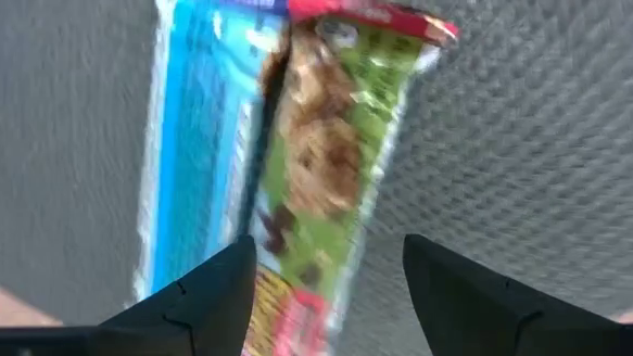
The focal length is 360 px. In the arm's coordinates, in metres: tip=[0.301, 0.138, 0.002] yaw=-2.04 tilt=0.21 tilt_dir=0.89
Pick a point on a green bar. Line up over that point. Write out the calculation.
Green bar: at (332, 206)
Going straight down, the gripper lands at: (338, 255)
Gap right in the picture ≈ -0.001 m
Gap up in the picture ≈ 0.018 m
Picture right, in the arm's axes = (cos(yaw), sin(yaw)) = (cos(-2.04), sin(-2.04)) = (-0.452, -0.892)
Picture up, in the arm's axes = (-sin(yaw), cos(yaw)) = (0.892, -0.452)
Move = gap right * picture right + gap up * picture up = -0.001 * (-0.452, -0.892) + 0.018 * (0.892, -0.452) = (0.017, -0.007) m
Target = tip + move = (0.301, 0.138) + (0.017, -0.007) = (0.318, 0.131) m
Length of the move = sqrt(0.017^2 + (-0.007)^2) = 0.018 m
Lined up before moving (within 0.02 m)? 0.018 < 0.02, so yes
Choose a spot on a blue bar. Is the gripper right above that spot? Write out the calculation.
Blue bar: at (203, 152)
Going straight down, the gripper lands at: (338, 255)
Gap right in the picture ≈ -0.041 m
Gap up in the picture ≈ 0.031 m
Picture right, in the arm's axes = (cos(yaw), sin(yaw)) = (cos(-2.04), sin(-2.04)) = (-0.452, -0.892)
Picture up, in the arm's axes = (-sin(yaw), cos(yaw)) = (0.892, -0.452)
Move = gap right * picture right + gap up * picture up = -0.041 * (-0.452, -0.892) + 0.031 * (0.892, -0.452) = (0.046, 0.023) m
Target = tip + move = (0.301, 0.138) + (0.046, 0.023) = (0.347, 0.161) m
Length of the move = sqrt(0.046^2 + 0.023^2) = 0.051 m
Lined up (within 0.02 m)? 0.051 >= 0.02, so no
